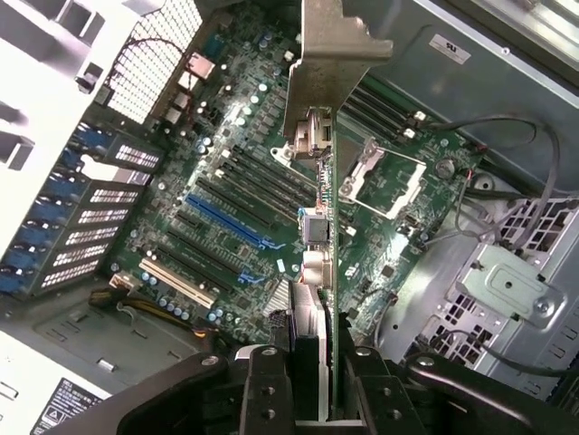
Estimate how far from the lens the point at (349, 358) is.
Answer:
10.7 cm.
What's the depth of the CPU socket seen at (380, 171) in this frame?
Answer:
37.5 cm.
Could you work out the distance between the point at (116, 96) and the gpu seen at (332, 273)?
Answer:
24.0 cm.
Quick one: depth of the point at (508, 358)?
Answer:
30.8 cm.
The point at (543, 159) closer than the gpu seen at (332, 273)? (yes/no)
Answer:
No.
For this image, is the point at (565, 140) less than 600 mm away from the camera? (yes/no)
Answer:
Yes.
